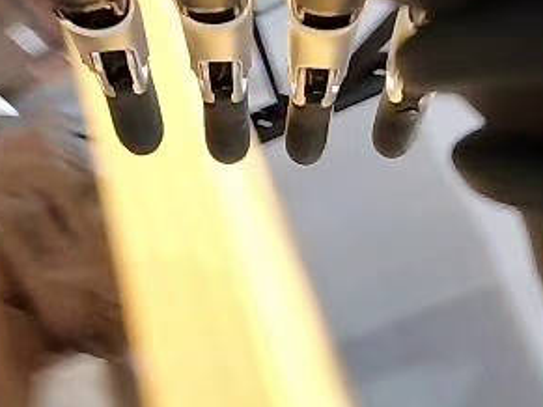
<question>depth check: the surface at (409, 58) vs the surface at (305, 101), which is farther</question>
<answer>The surface at (305, 101).</answer>
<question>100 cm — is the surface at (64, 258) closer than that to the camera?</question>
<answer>Yes.</answer>
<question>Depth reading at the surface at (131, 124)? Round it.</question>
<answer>About 14 cm.</answer>
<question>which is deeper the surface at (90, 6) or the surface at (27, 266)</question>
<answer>The surface at (27, 266).</answer>
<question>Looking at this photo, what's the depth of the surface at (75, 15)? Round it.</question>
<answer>About 10 cm.</answer>
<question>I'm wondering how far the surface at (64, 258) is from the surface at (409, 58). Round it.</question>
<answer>About 43 cm.</answer>
